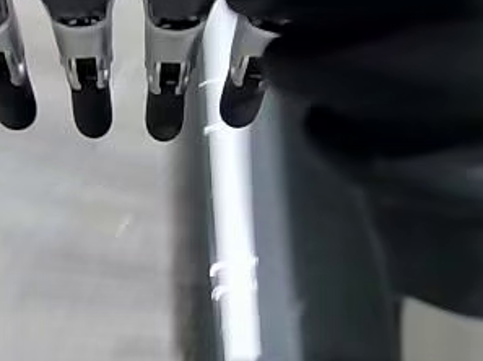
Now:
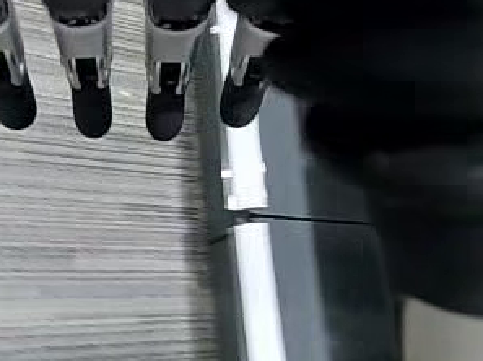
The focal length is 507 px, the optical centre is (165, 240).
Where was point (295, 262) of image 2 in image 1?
out of view
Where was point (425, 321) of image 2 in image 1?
on the gripper
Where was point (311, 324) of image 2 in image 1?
out of view
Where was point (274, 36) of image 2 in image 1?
on the gripper
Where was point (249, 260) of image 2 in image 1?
out of view
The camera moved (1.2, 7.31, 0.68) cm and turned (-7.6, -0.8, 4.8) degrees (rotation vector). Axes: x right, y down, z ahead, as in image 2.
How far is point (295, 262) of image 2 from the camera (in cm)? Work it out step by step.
Match in image 1: out of view, so can't triangulate
Depth by eye ≈ 59.1 cm
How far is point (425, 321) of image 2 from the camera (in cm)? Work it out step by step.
Match in image 1: it moves with the camera, so can't triangulate
Depth by eye ≈ 6.3 cm
